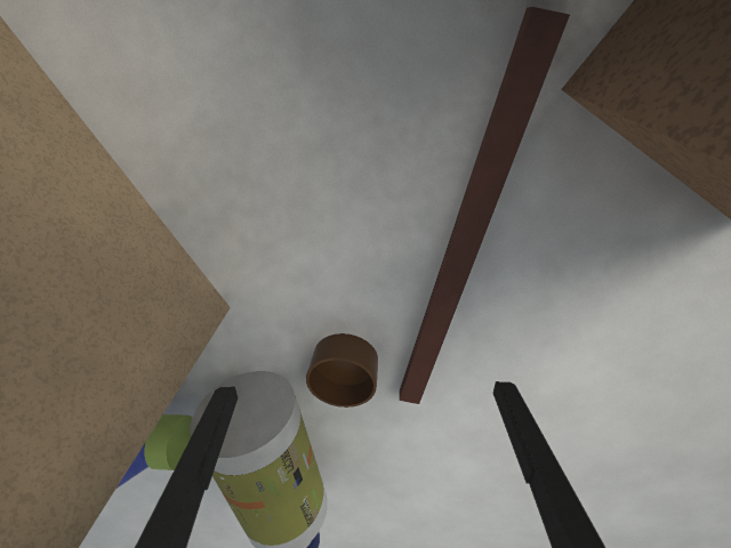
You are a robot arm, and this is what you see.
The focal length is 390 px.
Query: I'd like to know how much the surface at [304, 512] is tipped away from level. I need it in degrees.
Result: 55
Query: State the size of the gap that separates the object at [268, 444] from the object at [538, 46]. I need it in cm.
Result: 5.8
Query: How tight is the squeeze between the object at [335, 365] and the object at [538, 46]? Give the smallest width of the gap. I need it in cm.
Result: 1.7
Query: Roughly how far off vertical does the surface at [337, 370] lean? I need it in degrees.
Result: 90
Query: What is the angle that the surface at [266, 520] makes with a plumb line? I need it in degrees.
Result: 78
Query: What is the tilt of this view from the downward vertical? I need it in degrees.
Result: 33
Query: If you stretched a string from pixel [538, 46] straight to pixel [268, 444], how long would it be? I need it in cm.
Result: 20.6
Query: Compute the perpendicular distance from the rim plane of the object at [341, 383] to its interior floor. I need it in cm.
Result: 1.4
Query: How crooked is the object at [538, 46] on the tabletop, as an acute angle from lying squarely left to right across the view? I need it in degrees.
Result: 80
